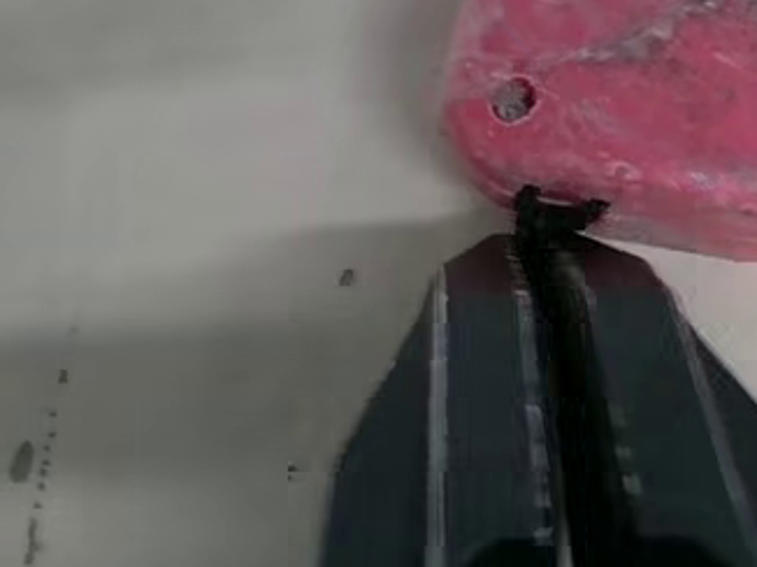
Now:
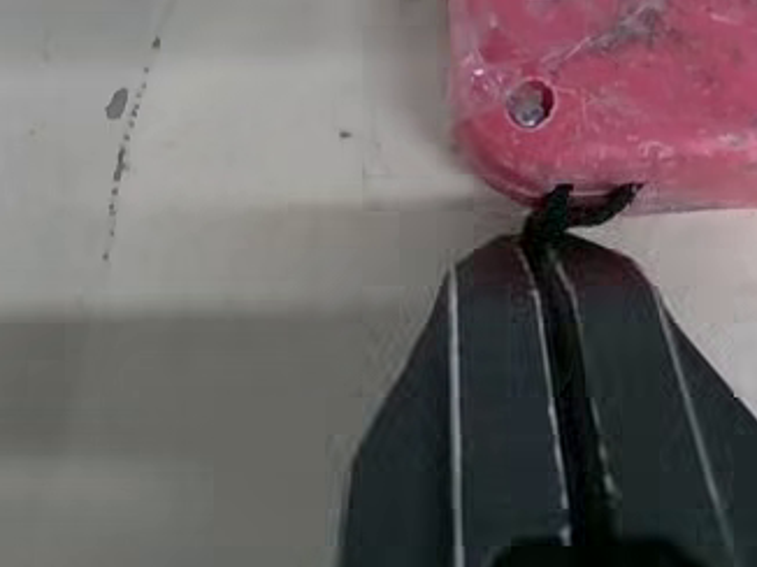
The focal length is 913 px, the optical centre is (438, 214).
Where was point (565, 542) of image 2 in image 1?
on the gripper
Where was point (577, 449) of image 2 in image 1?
on the gripper
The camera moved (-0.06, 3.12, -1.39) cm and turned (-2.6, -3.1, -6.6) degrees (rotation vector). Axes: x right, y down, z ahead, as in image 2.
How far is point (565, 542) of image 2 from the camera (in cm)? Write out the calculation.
In image 1: it moves with the camera, so can't triangulate
Estimated depth ≈ 5.8 cm
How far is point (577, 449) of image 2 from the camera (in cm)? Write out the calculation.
In image 1: it moves with the camera, so can't triangulate
Estimated depth ≈ 6.6 cm
